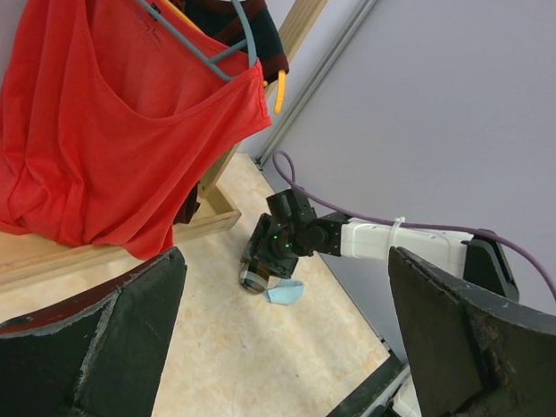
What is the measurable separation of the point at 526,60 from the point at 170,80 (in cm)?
67.0

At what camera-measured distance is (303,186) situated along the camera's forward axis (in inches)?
41.61

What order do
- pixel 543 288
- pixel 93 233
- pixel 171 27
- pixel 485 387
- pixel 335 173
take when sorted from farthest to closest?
pixel 335 173, pixel 543 288, pixel 93 233, pixel 171 27, pixel 485 387

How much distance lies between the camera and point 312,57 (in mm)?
917

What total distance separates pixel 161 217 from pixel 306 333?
42.4 centimetres

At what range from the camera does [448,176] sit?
77.8 cm

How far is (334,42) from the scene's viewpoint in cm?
91.0

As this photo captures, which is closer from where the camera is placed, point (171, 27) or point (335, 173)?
point (171, 27)

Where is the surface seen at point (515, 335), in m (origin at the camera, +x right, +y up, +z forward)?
(0.046, -0.024, 0.065)

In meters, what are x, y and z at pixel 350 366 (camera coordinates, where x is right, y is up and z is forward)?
(0.156, -0.341, 0.743)

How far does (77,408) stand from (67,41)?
1.748 ft

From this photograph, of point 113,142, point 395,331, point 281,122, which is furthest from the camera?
point 281,122

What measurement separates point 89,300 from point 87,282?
55.2cm

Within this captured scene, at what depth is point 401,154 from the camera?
0.847 m

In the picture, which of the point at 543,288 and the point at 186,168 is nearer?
the point at 186,168

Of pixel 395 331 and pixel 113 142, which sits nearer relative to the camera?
pixel 113 142

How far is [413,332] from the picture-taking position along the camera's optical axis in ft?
0.390

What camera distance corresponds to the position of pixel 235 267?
0.759 metres

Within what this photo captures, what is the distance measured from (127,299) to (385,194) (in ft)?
2.790

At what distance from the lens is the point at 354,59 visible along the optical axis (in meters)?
0.903

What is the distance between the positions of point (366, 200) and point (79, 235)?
2.176 ft

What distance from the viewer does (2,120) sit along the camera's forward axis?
54.1cm

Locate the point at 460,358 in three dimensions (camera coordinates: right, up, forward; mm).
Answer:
(46, -38, 86)
